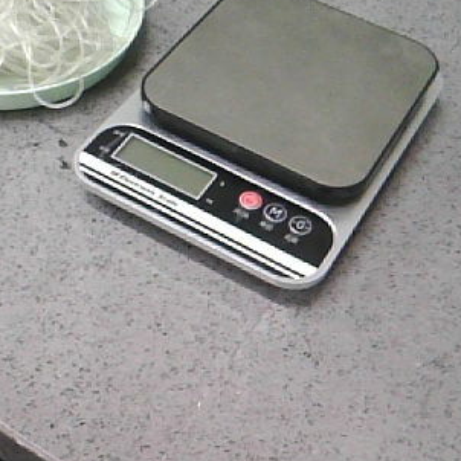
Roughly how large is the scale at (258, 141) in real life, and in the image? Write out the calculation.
True size ≈ 14.3 cm
Edge pixels: (162, 58), (378, 193)
Apparent size = √((378 − 162)² + (193 − 58)²) = 255 px
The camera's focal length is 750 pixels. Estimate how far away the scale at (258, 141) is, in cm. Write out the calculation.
Distance from the camera = focal length × true size ÷ apparent size = 750 × 14.3 ÷ 255 = 42.1 cm
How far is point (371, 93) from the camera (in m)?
0.426
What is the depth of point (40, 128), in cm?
44.1
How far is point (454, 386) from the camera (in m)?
0.367
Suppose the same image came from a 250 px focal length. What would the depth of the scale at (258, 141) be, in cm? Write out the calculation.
Distance from the camera = focal length × true size ÷ apparent size = 250 × 14.3 ÷ 255 = 14.0 cm
